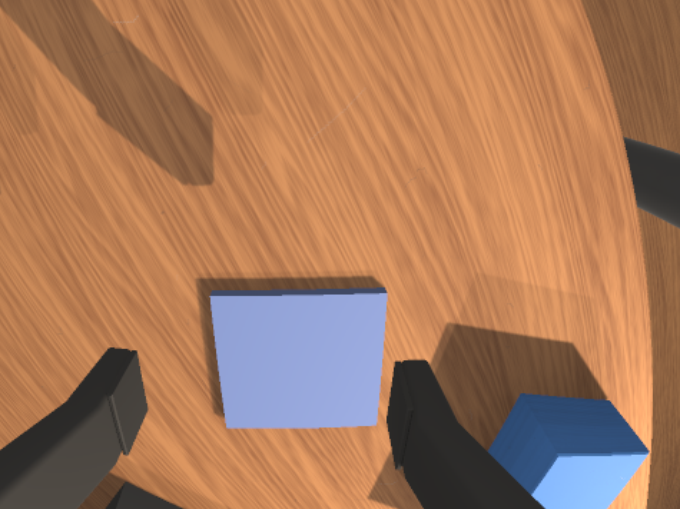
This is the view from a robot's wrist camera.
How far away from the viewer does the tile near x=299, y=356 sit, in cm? 16.0 cm or so.
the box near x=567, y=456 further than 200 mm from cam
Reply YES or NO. NO
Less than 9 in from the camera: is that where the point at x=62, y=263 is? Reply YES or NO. YES
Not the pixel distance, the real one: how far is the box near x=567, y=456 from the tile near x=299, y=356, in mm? 104 mm
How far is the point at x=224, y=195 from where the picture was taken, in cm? Around 14.2 cm.
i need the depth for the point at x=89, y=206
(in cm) Depth: 13.9 cm.
